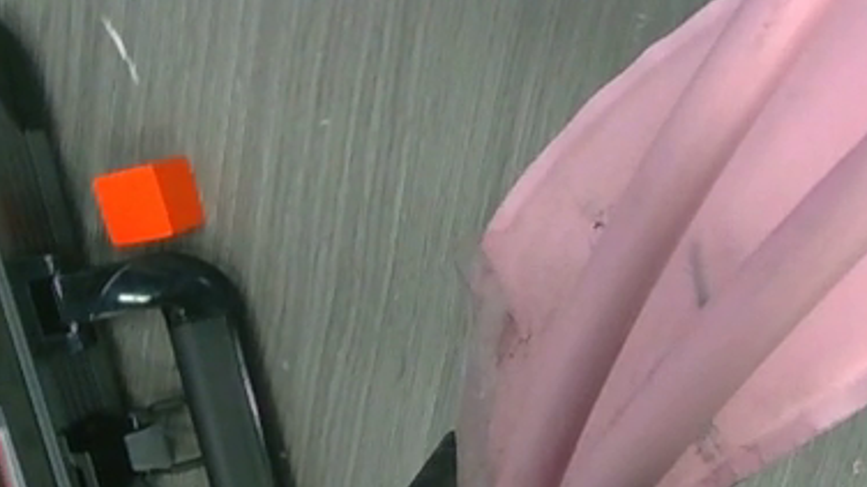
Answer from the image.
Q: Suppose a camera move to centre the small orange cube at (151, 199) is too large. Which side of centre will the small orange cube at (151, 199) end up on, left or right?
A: right
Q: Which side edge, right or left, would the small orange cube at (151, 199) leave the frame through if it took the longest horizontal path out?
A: right
